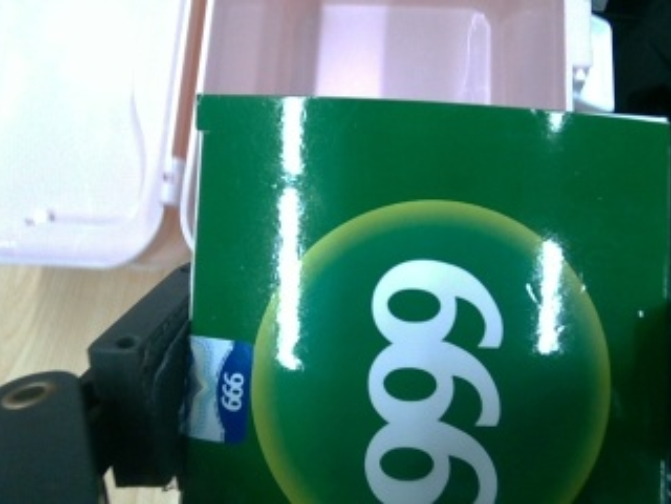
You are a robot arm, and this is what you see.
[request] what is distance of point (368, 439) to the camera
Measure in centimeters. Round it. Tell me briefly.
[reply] 7 cm from the camera.
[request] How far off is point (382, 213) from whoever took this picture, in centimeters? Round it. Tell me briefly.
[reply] 7 cm from the camera.
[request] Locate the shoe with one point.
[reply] I can't tell, because I don't see any shoe.
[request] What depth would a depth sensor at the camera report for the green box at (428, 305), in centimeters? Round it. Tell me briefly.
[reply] I'd estimate 7 cm.
